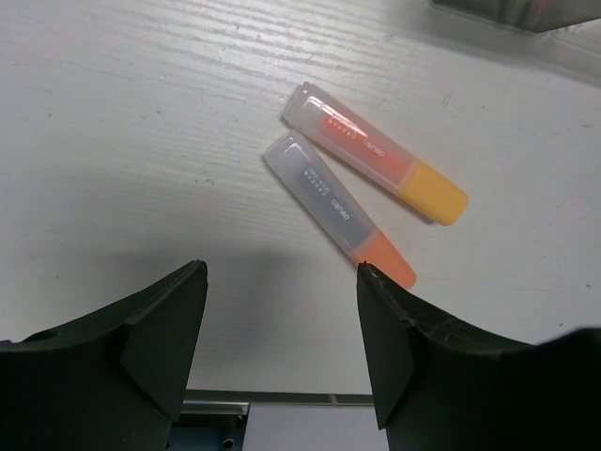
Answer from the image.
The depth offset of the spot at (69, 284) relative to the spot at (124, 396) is 12.2 cm.
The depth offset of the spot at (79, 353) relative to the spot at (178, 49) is -11.6 cm.
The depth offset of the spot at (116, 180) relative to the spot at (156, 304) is 9.3 cm.
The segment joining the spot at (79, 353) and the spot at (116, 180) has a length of 14.7 cm.
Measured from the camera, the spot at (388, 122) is 21.0 cm away.
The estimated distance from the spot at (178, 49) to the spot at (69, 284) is 13.8 cm.
